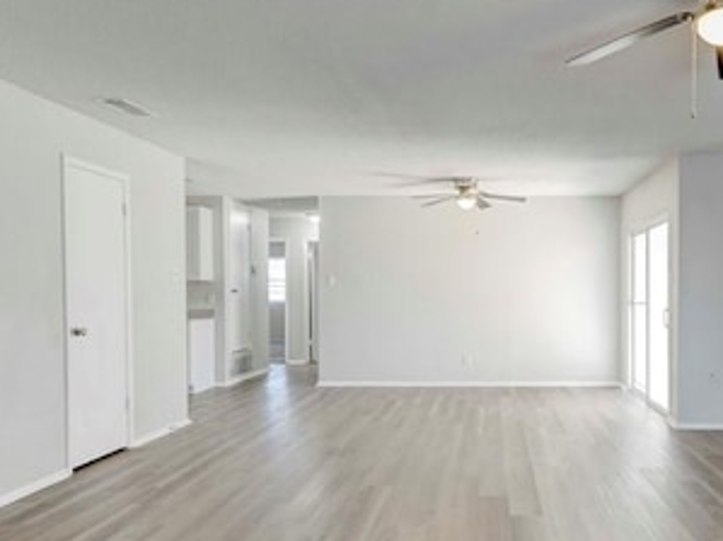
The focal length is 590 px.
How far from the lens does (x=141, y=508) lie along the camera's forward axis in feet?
11.9

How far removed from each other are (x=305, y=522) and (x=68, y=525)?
1248 millimetres

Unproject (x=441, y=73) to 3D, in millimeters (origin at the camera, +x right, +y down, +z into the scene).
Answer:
(476, -1069, 3290)

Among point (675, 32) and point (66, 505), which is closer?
point (675, 32)

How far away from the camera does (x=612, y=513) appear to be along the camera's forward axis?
300 centimetres

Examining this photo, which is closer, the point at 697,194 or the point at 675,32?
the point at 675,32

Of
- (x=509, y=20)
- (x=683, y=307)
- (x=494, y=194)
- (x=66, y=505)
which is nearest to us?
(x=509, y=20)

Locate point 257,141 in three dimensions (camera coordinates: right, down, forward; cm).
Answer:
(-74, -101, 506)

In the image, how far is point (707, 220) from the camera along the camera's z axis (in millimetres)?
4816

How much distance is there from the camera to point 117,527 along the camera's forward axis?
11.0 feet

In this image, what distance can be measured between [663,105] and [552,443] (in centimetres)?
270

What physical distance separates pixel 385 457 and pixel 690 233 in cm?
328

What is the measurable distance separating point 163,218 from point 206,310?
2.90 m

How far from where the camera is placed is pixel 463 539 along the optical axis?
9.26 feet

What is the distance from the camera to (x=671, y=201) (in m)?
5.17

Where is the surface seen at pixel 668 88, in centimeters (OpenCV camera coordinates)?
(184, -108, 329)

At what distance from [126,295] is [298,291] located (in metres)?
5.67

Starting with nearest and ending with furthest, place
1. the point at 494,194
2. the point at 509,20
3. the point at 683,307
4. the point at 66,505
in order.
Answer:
the point at 509,20
the point at 66,505
the point at 683,307
the point at 494,194

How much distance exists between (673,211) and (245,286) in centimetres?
606

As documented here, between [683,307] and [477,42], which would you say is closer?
[477,42]

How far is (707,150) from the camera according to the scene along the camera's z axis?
4.73 metres

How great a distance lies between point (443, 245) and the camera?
7.66m

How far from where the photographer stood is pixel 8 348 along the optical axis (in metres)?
3.97
